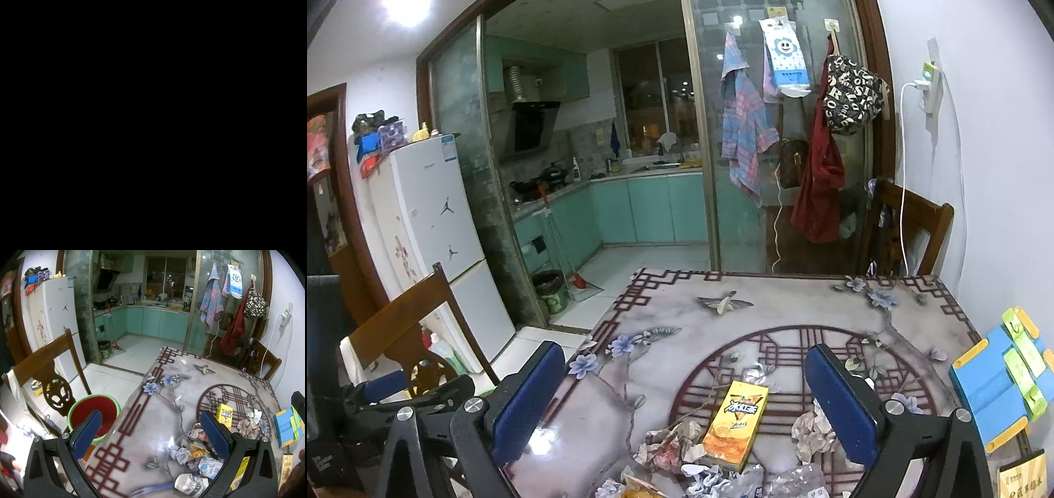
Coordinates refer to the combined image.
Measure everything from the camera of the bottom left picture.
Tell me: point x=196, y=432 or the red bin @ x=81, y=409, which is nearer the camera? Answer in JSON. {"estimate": "point x=196, y=432"}
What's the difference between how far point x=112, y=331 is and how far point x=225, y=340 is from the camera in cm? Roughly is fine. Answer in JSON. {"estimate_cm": 114}
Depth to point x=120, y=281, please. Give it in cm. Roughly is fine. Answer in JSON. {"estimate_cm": 240}
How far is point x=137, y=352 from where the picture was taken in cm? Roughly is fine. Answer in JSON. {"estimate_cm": 213}
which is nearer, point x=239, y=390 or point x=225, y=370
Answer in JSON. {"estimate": "point x=239, y=390"}
